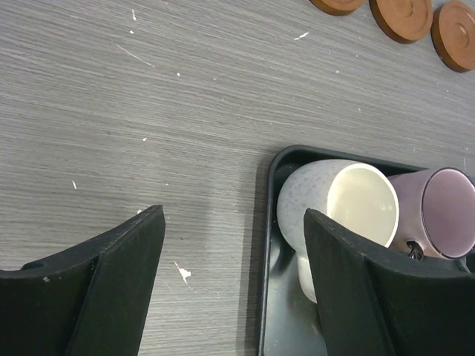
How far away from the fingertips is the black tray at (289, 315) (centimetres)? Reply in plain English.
The Euclidean distance from the gripper fingertips to the black tray at (289, 315) is 20.0 centimetres.

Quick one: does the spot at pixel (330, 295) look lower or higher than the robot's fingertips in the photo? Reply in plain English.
The spot at pixel (330, 295) is lower in the photo.

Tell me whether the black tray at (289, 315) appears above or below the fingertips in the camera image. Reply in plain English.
The black tray at (289, 315) appears below the fingertips in the camera image.

